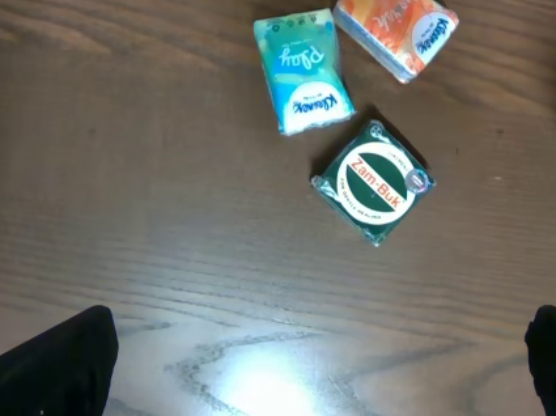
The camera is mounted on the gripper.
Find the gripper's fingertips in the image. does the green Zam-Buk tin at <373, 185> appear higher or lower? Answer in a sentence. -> In the image, the green Zam-Buk tin at <373, 185> appears higher than the gripper's fingertips.
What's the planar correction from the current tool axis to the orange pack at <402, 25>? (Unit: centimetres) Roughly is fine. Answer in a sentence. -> The in-plane displacement from the gripper axis to the orange pack at <402, 25> amounts to 5 centimetres to the right and 4 centimetres up.
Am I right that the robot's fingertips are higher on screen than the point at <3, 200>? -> No.
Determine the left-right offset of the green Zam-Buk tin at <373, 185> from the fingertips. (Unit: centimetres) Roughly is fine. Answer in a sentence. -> Measured sideways from the fingers, the position of the green Zam-Buk tin at <373, 185> is 4 centimetres to the right.
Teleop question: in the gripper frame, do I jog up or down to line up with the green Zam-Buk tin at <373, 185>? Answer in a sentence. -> In the gripper's own frame, pointing straight at the green Zam-Buk tin at <373, 185> requires the gripper to move down.
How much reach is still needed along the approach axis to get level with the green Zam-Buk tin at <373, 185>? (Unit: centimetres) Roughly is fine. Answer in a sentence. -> The remaining forward travel before the fingers are even with the green Zam-Buk tin at <373, 185> is 19 centimetres.
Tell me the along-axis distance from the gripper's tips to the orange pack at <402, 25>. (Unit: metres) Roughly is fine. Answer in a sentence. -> Only counting the approach direction, the orange pack at <402, 25> is forward of the fingertip plane by 0.23 metres.
